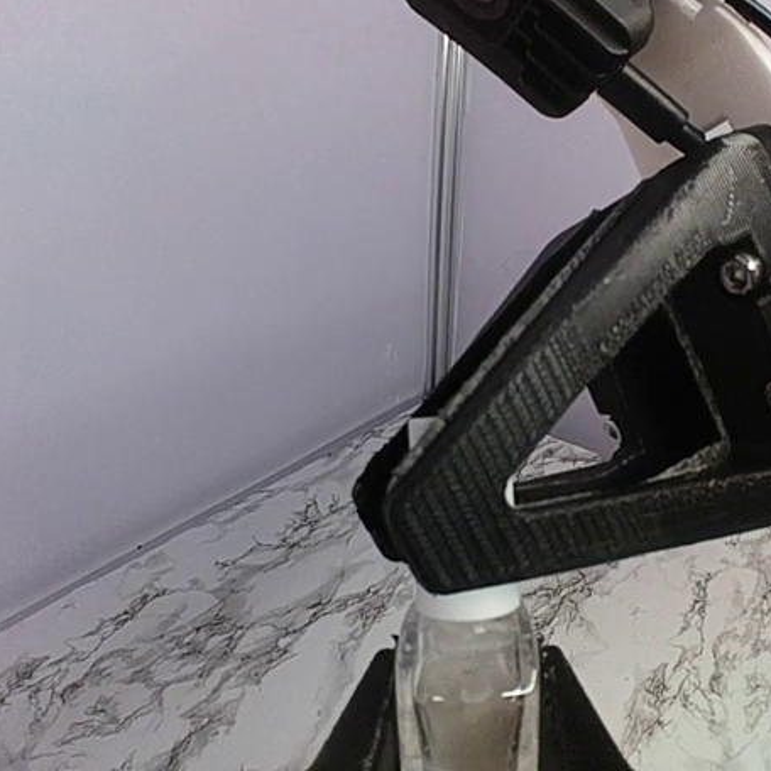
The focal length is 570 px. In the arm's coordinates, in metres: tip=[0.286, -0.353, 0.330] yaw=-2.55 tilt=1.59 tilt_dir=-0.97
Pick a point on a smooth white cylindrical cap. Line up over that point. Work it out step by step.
Smooth white cylindrical cap: at (489, 602)
Spot straight below the gripper: (469, 672)
Error right in the picture ≈ 0.002 m
Error up in the picture ≈ -0.005 m (measured parallel to the ground, though from here the point appears above the landing spot)
Picture right, in the arm's axes = (cos(yaw), sin(yaw)) = (cos(-2.55), sin(-2.55)) = (-0.830, -0.558)
Picture up, in the arm's axes = (-sin(yaw), cos(yaw)) = (0.558, -0.830)
Move = error right × picture right + error up × picture up = 0.002 × (-0.830, -0.558) + (-0.005) × (0.558, -0.830) = (-0.004, 0.003) m
Target = tip + move = (0.286, -0.353) + (-0.004, 0.003) = (0.282, -0.350) m
Length of the move = √((-0.004)² + 0.003²) = 0.005 m
Already lined up (within 0.02 m)? 0.005 < 0.02, so yes
